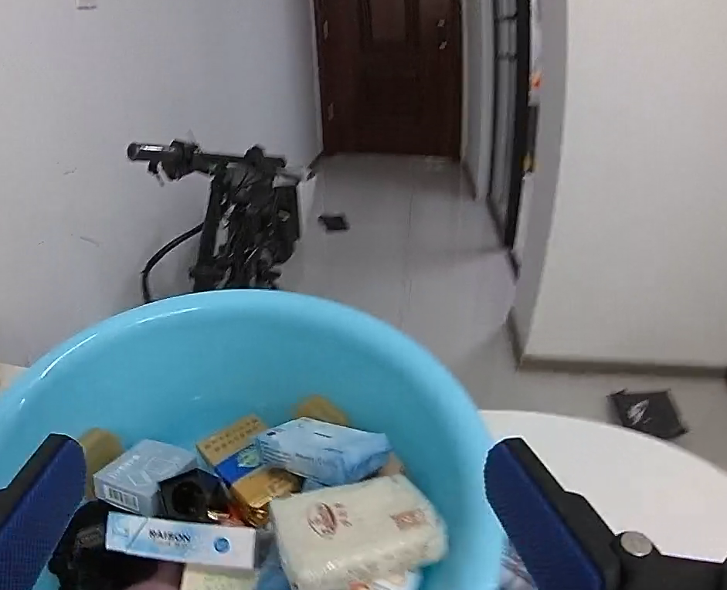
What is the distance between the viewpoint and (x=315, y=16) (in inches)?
134.88

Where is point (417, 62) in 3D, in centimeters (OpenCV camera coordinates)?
(50.3, -188.6, 355.8)

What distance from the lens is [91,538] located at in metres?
0.227

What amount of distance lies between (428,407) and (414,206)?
2.832 metres

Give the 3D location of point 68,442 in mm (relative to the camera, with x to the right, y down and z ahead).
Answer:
(-66, 34, 89)

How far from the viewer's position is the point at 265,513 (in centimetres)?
26.8

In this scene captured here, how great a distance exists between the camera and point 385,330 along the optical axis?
299 mm

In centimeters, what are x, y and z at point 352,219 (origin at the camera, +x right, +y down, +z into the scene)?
(-6.0, -45.0, 282.6)

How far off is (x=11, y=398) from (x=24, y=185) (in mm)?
855

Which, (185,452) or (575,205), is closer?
(185,452)

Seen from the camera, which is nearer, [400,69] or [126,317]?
[126,317]

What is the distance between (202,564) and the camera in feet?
0.726

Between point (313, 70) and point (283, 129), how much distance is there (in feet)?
3.471

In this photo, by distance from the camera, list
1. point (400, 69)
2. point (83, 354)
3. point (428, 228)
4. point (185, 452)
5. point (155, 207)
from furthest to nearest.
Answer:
point (400, 69) > point (428, 228) > point (155, 207) > point (185, 452) > point (83, 354)

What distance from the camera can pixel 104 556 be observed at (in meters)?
0.223

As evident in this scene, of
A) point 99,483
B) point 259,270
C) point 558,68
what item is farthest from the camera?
point 259,270

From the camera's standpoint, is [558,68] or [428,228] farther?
[428,228]

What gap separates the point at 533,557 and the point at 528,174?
2640 mm

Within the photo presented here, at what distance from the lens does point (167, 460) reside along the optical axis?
287mm

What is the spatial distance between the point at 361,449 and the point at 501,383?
55.65 inches

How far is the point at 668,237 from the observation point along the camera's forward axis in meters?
1.316

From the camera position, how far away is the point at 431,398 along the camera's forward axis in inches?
10.29

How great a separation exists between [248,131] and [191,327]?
7.078 ft
